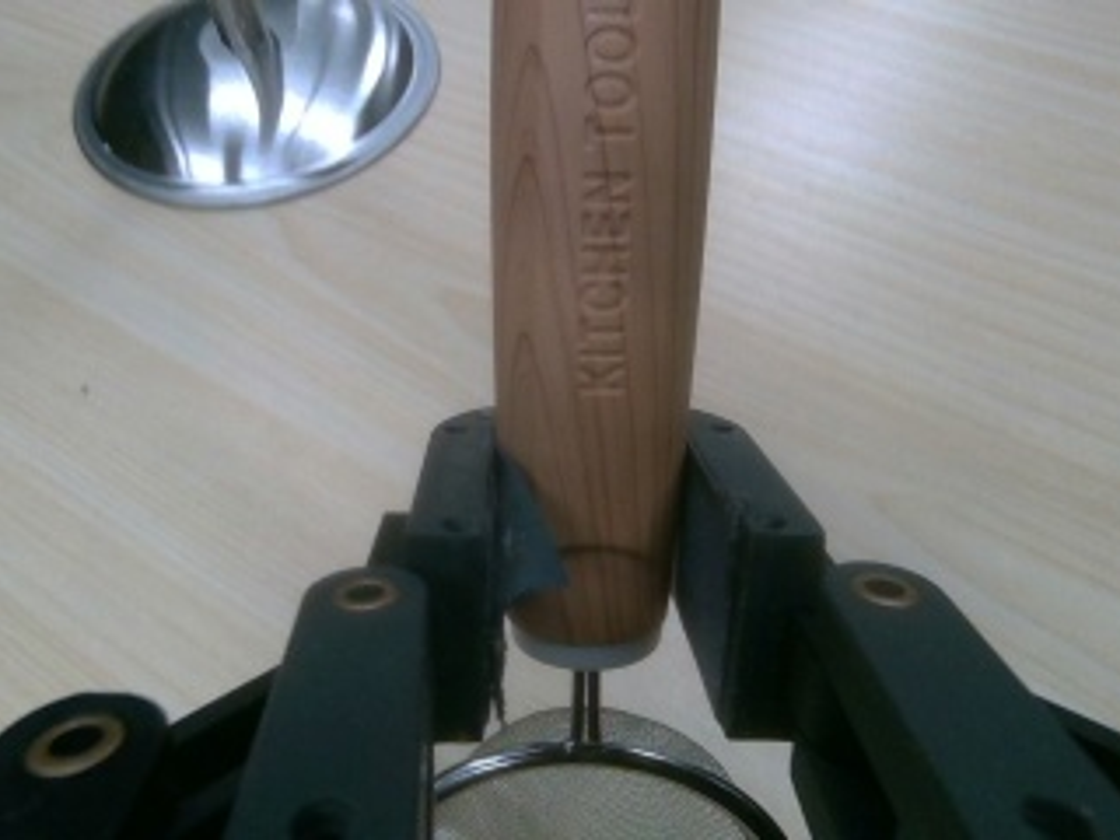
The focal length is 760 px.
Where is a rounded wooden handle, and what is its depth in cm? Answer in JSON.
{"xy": [603, 61], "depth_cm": 7.7}
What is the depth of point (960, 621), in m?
0.066
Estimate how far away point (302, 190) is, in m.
0.275
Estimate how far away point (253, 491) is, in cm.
22.0
